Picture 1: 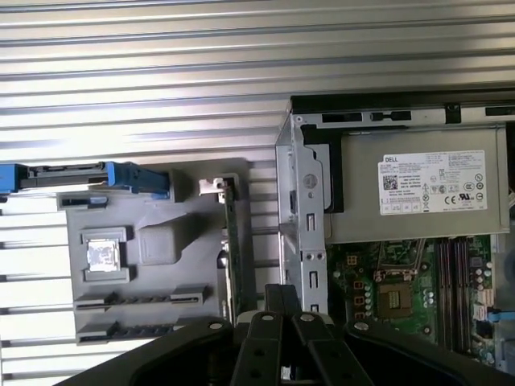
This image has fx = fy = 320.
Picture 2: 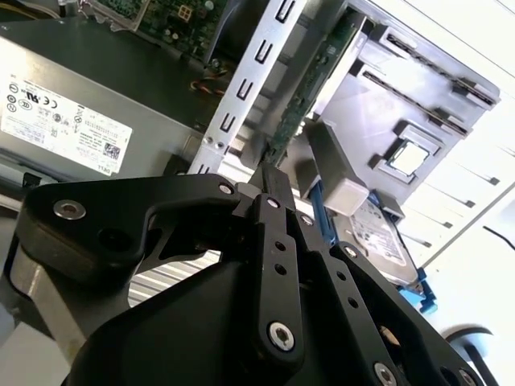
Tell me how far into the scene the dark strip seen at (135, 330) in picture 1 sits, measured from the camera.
About 37.2 cm.
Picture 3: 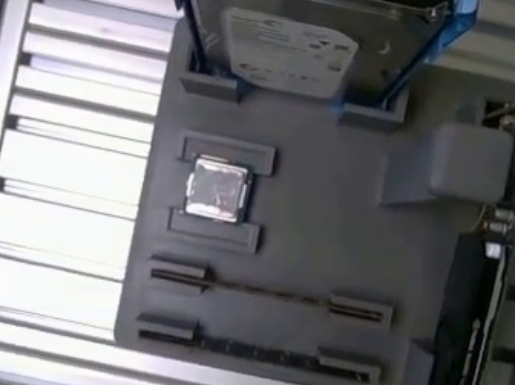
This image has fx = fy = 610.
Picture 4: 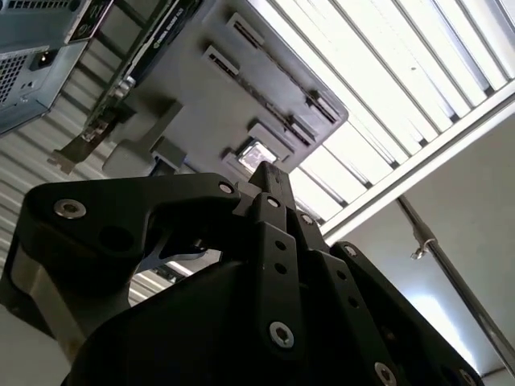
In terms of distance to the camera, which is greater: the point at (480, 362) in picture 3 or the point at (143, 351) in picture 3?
The point at (143, 351) in picture 3.
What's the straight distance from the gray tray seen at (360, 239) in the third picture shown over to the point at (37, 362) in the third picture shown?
About 21.4 cm.
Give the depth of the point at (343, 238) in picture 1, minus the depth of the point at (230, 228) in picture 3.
-13.5 cm.
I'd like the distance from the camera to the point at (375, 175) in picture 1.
About 22.4 cm.
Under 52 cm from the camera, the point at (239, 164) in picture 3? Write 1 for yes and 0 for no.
1
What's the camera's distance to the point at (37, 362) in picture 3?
About 37.0 cm.
